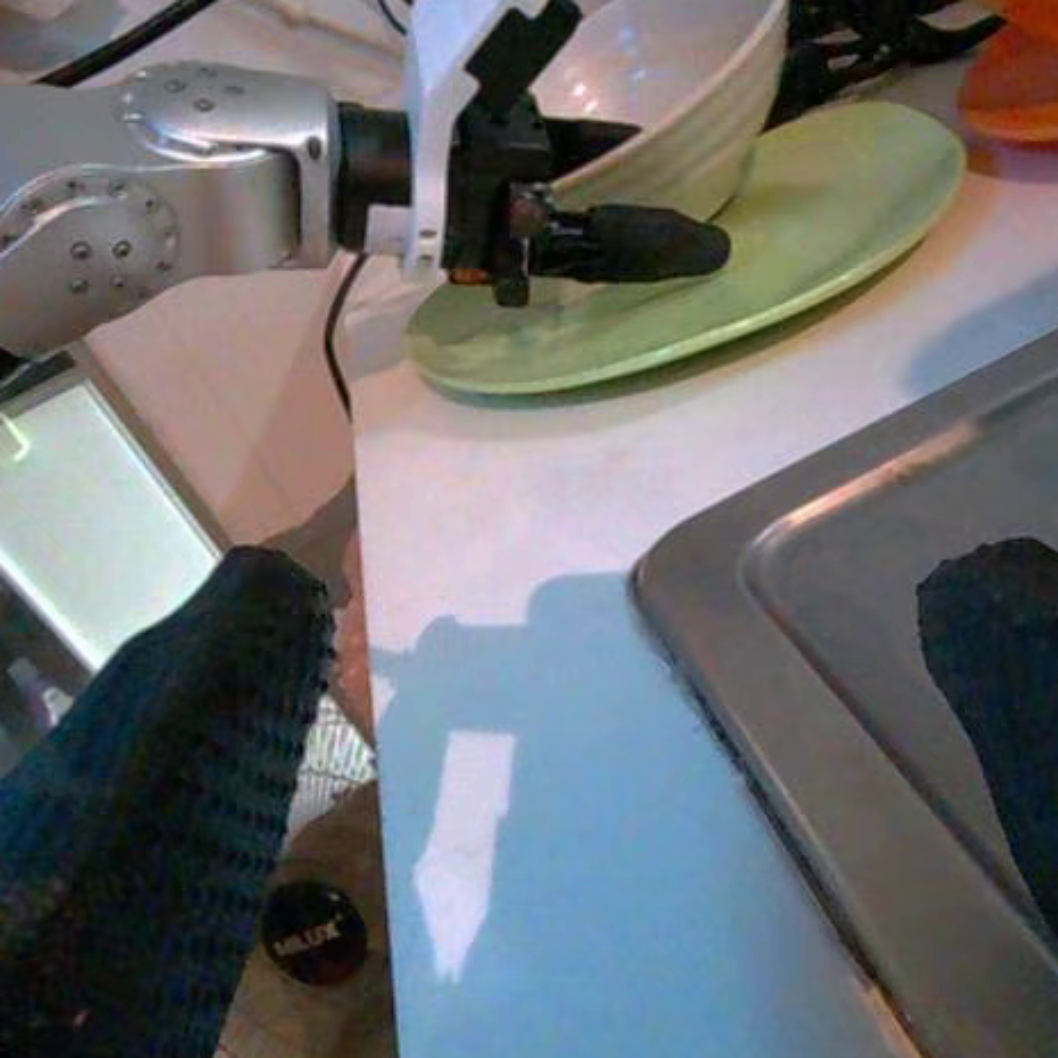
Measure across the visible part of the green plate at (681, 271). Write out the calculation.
Actual size ~ 19.7 cm
Opposite edges: (444, 384), (956, 141)
Apparent size = sqrt((956 - 444)**2 + (384 - 141)**2) = 567 px
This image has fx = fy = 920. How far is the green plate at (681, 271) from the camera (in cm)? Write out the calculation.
Distance from the camera = focal length * actual size / apparent size = 920 * 19.7 / 567 = 32.0 cm
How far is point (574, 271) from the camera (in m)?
0.317
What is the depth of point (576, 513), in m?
0.248
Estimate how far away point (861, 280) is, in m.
0.283
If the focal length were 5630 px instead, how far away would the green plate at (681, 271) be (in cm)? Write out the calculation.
Distance from the camera = focal length * actual size / apparent size = 5630 * 19.7 / 567 = 195.6 cm
